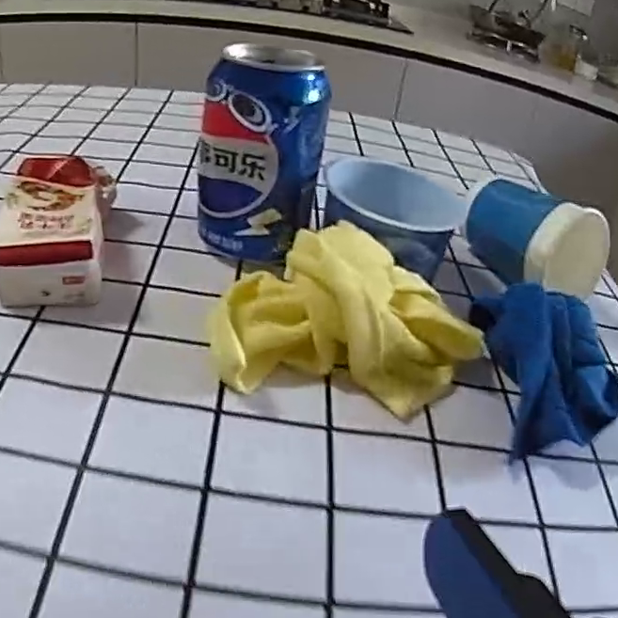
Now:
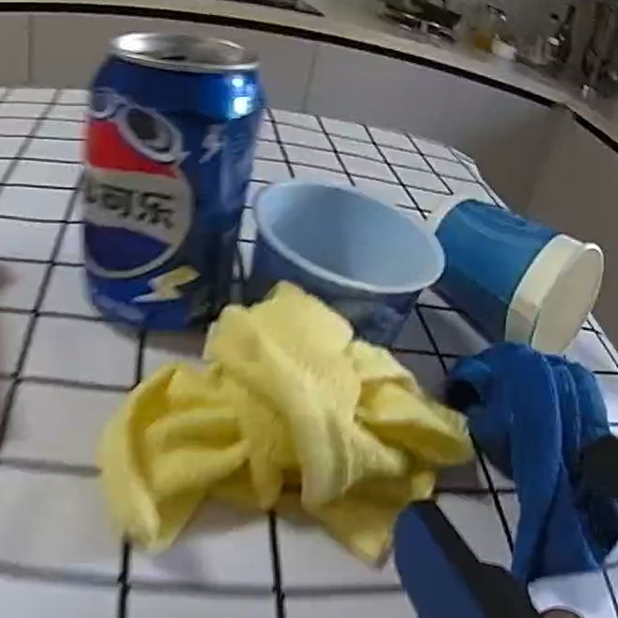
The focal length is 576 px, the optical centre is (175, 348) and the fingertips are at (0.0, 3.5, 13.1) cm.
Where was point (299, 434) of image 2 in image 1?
[345, 307]
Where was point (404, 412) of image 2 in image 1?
[428, 312]
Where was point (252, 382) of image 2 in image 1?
[314, 272]
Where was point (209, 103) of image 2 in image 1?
[291, 92]
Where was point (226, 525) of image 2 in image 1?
[294, 383]
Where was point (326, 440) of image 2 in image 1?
[364, 313]
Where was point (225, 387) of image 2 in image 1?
[296, 280]
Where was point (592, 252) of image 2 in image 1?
[597, 216]
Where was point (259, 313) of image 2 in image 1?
[323, 234]
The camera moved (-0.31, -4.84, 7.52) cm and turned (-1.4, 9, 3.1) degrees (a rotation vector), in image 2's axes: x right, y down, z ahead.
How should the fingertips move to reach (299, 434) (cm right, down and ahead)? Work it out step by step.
Same point in image 1: (345, 307)
Lens distortion: small
Corrected for the turn = (345, 307) rotated by (1.4, -9, -3.1) degrees = (248, 288)
Shift in y = 288 - 434 = -146 px
Pixels from centre = 288 - 348 = -60 px
Depth = (focal length * move down - pixels from centre * move ahead) / shift = (576 * (-4.84) - (-60) * 7.52) / (-146) = (-2787.84 - (-451.2)) / (-146) = -2336.64 / (-146) = 16.0 cm
Right of the camera: about 3.6 cm
Down from the camera: about 2.5 cm
From the fingertips = (right, down, depth) - fingertips = (3.6, 2.5, 16.0) - (0.0, 3.5, 13.1) = (3.6, -1.0, 2.9) cm
Between the fingers? no
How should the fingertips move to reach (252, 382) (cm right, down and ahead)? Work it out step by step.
Same point in image 1: (314, 272)
Lens distortion: small
Corrected for the turn = (314, 272) rotated by (1.4, -9, -3.1) degrees = (217, 255)
Shift in y = 255 - 382 = -127 px
Pixels from centre = 255 - 348 = -93 px
Depth = (focal length * move down - pixels from centre * move ahead) / shift = (576 * (-4.84) - (-93) * 7.52) / (-127) = (-2787.84 - (-699.36)) / (-127) = -2088.48 / (-127) = 16.4 cm
Right of the camera = (x - centre x) * depth / focal length = (252 - 175) * 16.4 / 576 = 2.2 cm
Down from the camera = (y - centre y) * depth / focal length = (382 - 348) * 16.4 / 576 = 1.0 cm
From the fingertips = (right, down, depth) - fingertips = (2.2, 1.0, 16.4) - (0.0, 3.5, 13.1) = (2.2, -2.5, 3.3) cm
Between the fingers? no
